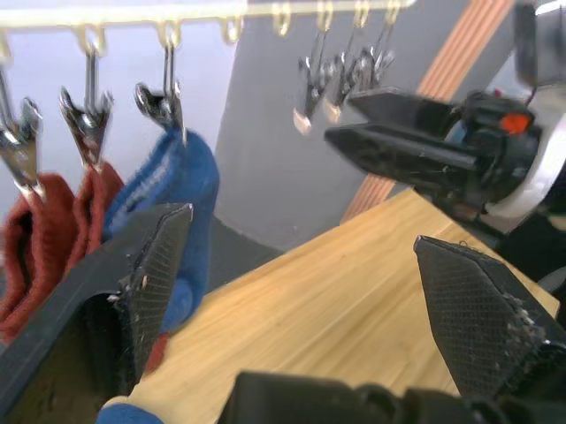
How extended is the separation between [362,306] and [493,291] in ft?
1.070

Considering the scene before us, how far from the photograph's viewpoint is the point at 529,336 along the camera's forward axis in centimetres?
6.2

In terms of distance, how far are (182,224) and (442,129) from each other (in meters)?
0.162

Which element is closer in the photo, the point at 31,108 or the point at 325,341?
the point at 31,108

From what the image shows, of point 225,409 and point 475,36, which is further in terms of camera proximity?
point 475,36

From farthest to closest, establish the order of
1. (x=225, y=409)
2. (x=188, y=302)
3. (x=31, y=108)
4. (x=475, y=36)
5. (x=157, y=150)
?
(x=475, y=36), (x=188, y=302), (x=157, y=150), (x=31, y=108), (x=225, y=409)

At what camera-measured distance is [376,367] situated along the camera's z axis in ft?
1.088

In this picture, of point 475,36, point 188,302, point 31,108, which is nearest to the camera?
point 31,108

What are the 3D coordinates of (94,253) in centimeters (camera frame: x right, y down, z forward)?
(-3.8, 0.8, 6.9)

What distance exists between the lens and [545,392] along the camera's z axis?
0.206 feet

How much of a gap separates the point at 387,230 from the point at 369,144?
35.5 centimetres

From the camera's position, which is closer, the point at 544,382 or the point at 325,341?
the point at 544,382

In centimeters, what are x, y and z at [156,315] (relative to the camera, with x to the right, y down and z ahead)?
(-2.8, 2.3, 7.7)

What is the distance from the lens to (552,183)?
0.148 meters

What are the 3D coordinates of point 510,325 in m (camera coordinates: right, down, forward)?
(0.044, 0.022, 0.066)

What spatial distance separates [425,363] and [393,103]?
0.264 meters

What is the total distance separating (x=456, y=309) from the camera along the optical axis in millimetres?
83

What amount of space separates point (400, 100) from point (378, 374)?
9.86 inches

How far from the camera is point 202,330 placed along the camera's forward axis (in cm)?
33.5

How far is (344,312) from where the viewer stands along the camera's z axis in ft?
1.226

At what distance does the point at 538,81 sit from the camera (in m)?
0.160

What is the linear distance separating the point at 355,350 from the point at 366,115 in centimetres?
23.3

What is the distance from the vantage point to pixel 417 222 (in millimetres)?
510
